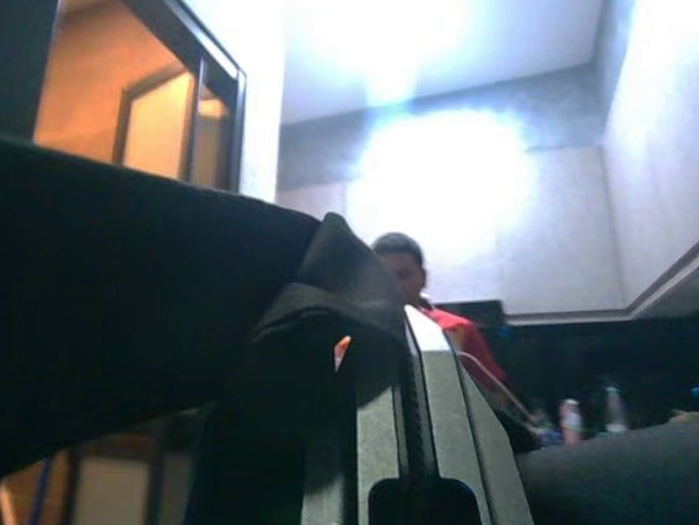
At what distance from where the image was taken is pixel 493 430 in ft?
0.236

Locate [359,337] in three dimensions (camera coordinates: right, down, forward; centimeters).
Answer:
(0.1, 1.2, 7.7)

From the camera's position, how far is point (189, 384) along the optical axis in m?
0.092

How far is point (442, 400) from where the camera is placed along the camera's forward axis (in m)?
0.075

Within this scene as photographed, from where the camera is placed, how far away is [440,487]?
68 millimetres

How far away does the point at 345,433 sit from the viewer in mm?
72

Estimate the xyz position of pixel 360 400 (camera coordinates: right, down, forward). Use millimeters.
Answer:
(2, 20, 74)

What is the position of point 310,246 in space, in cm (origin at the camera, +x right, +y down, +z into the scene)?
(-0.8, -0.3, 10.0)

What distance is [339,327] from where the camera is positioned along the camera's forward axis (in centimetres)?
7.4

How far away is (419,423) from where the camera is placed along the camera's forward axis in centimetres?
7.3

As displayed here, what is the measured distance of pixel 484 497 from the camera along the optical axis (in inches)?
2.58

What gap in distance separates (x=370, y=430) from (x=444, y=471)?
11mm

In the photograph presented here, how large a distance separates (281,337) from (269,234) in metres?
0.031

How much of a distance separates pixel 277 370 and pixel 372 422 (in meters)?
0.016

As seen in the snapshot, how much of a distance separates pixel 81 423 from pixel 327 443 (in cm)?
5.0

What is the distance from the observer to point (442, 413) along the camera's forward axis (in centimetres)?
7.4
